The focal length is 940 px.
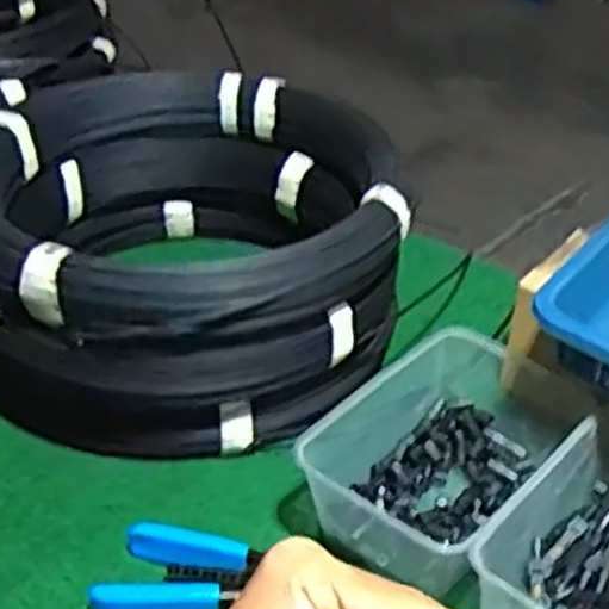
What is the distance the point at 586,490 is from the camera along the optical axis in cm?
58.3

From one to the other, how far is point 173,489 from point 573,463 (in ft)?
0.83

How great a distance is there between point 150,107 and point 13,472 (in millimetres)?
312

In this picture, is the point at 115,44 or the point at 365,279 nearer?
the point at 365,279

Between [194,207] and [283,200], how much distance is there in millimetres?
91

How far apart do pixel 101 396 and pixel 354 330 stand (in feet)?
0.55

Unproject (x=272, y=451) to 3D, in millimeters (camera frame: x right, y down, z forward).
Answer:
(-22, 100, 641)

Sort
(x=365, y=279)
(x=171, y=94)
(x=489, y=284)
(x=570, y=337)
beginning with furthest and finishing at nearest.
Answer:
1. (x=489, y=284)
2. (x=171, y=94)
3. (x=365, y=279)
4. (x=570, y=337)

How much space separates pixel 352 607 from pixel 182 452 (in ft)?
1.18

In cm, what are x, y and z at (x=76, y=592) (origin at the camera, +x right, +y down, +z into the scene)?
(-12.7, 16.2, 52.9)

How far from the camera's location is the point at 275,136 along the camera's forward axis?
76.9 cm

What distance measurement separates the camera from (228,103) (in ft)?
2.52

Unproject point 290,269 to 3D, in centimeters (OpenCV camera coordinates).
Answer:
(-0.8, -2.0, 56.5)

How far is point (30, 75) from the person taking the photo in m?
0.77

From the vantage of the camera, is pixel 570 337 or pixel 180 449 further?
pixel 180 449

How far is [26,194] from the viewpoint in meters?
0.74

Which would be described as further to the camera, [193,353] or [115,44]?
[115,44]

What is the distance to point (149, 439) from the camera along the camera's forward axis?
2.071ft

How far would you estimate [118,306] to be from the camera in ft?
1.77

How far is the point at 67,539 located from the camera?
56.4 cm

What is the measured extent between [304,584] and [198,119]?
56.0 centimetres

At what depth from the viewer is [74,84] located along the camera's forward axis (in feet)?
2.56

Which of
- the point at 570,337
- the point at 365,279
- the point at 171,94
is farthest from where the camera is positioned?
the point at 171,94
